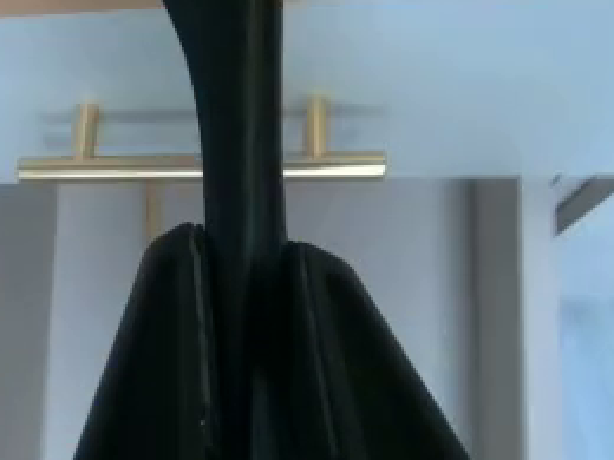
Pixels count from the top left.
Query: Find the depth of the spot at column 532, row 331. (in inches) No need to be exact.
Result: 16
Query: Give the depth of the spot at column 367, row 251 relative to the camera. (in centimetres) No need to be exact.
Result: 54
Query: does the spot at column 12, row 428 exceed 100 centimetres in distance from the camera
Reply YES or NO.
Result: NO
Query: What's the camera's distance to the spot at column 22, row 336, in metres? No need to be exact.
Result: 0.47
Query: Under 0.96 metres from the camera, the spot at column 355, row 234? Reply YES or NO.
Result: YES
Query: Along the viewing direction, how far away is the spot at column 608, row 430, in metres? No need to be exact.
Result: 0.87
